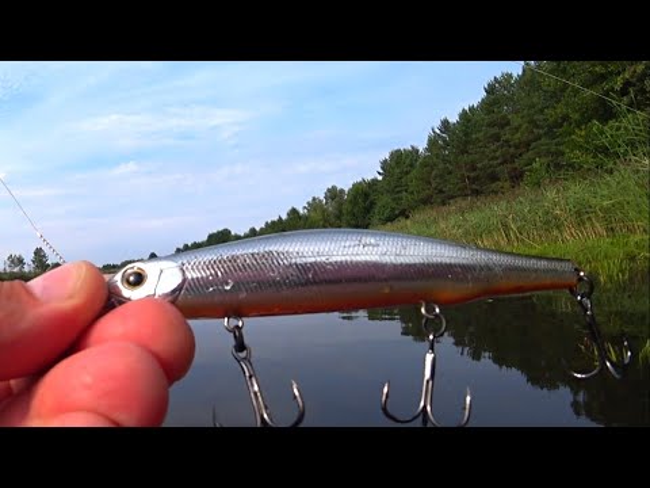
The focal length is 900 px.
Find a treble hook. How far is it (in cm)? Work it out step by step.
Pixel: (427, 378)
Opposite edges: (423, 426), (435, 305)
Size in the image = sqrt((435 - 423)**2 + (426 - 305)**2) = 122 px
Actual size ~ 2.8 cm
Depth = focal length * actual size / size in the image = 900 * 2.8 / 122 = 20.7 cm
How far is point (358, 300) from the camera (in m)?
0.202
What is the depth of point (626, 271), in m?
0.212
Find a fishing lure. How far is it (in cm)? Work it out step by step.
Pixel: (347, 278)
Opposite edges: (115, 274), (591, 282)
Size in the image = sqrt((591 - 115)**2 + (282 - 274)**2) = 476 px
Actual size ~ 10.6 cm
Depth = focal length * actual size / size in the image = 900 * 10.6 / 476 = 20.0 cm
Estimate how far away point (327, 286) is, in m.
0.200
